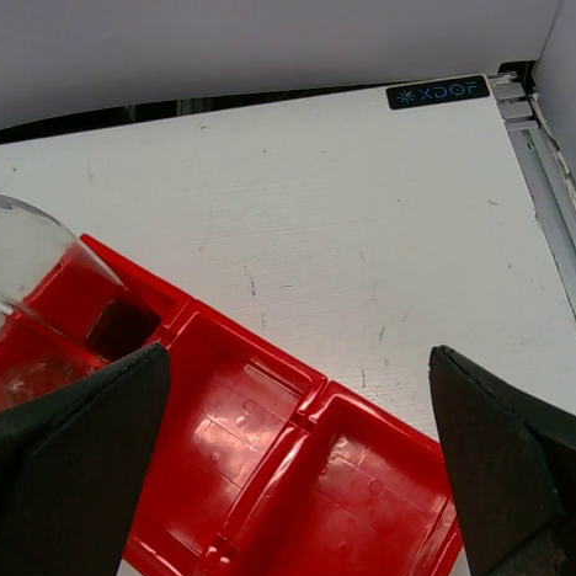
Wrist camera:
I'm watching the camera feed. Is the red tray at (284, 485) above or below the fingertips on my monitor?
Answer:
below
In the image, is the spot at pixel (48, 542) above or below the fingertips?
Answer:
below
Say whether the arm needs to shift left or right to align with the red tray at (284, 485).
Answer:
left
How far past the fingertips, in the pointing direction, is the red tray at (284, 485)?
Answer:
~2.2 cm
